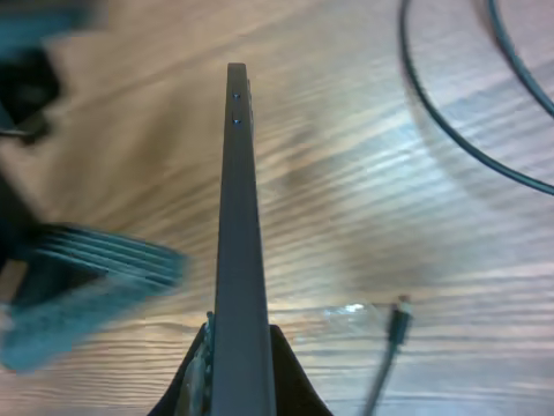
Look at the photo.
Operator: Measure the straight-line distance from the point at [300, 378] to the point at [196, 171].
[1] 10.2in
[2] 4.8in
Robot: [1]
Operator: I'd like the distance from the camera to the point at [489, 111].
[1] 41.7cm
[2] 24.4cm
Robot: [2]
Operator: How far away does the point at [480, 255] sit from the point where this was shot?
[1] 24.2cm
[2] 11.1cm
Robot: [1]
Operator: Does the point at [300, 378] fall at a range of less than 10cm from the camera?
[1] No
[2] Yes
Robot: [2]
